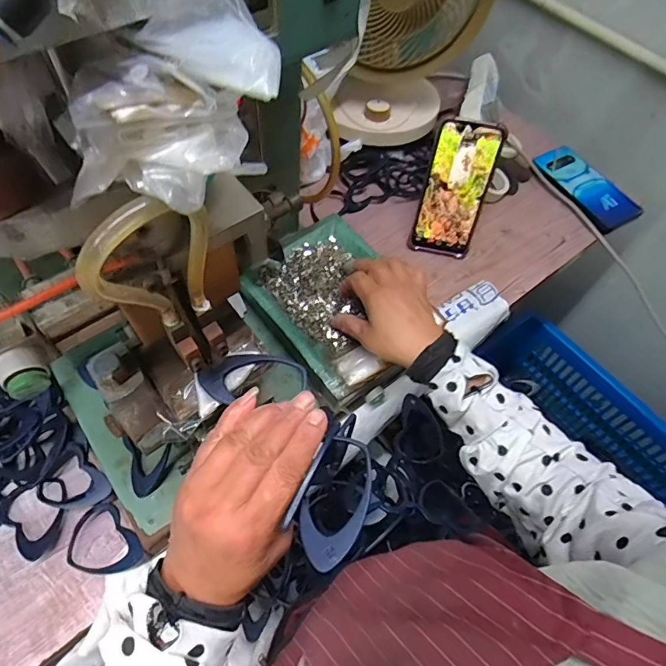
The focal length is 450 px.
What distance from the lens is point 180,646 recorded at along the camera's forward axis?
0.843 feet

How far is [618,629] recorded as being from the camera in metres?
0.233

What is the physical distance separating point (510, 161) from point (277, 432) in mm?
619

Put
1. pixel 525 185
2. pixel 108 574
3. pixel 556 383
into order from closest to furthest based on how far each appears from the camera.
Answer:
pixel 108 574 < pixel 525 185 < pixel 556 383

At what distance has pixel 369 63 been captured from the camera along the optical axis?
0.616 metres

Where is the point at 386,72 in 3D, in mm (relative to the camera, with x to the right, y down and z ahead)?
(74, -368, 625)

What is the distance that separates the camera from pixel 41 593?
0.401 meters

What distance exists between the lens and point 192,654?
0.260 metres

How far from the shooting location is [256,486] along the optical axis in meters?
0.257

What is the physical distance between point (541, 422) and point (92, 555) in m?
0.425

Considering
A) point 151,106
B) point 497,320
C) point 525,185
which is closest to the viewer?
point 151,106

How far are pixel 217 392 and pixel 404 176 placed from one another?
0.495 metres

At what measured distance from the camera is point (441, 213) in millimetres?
589

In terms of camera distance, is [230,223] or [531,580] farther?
[531,580]

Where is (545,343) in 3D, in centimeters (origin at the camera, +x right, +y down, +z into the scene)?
(45.6, 2.1, 99.7)

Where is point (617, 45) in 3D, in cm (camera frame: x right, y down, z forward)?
(49.3, -50.0, 78.5)

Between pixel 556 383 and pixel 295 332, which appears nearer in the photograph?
pixel 295 332

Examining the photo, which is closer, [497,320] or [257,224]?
[257,224]

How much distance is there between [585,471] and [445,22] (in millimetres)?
527

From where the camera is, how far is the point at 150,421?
0.304 m

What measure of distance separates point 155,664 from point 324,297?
0.338 m

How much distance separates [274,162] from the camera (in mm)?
429

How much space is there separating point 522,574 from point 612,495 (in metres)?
0.121
